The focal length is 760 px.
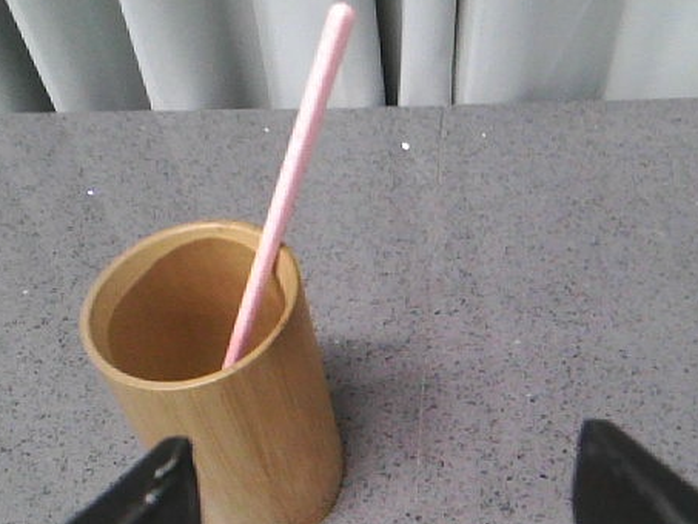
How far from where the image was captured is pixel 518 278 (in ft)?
1.45

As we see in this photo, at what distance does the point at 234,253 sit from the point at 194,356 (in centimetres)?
5.9

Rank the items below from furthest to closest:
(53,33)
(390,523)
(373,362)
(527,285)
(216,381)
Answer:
(53,33)
(527,285)
(373,362)
(390,523)
(216,381)

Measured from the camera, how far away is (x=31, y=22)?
588 mm

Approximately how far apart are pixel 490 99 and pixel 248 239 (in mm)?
331

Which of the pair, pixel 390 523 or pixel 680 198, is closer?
pixel 390 523

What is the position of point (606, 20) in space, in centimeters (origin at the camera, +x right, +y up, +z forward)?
(19.1, 17.9, 56.3)

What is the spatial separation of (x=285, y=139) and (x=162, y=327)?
0.28 m

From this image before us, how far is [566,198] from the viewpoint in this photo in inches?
19.20

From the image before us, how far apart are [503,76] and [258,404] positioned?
0.38 meters

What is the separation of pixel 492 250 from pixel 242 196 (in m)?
0.18

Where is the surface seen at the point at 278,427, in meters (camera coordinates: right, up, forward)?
(-0.026, -0.061, 0.277)

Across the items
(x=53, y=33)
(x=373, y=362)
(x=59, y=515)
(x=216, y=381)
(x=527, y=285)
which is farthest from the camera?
(x=53, y=33)

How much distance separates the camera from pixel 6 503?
37.4 centimetres

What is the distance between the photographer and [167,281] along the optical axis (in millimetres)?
312

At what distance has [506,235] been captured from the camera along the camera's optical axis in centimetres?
46.9

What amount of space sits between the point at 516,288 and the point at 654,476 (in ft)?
1.15

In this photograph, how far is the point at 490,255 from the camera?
18.07 inches

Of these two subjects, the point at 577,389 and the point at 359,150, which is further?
the point at 359,150

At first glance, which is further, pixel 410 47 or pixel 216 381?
pixel 410 47

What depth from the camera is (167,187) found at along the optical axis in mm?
542

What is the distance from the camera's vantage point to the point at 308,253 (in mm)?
478

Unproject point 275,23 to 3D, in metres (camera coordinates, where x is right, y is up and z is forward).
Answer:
(-0.055, 0.177, 0.574)
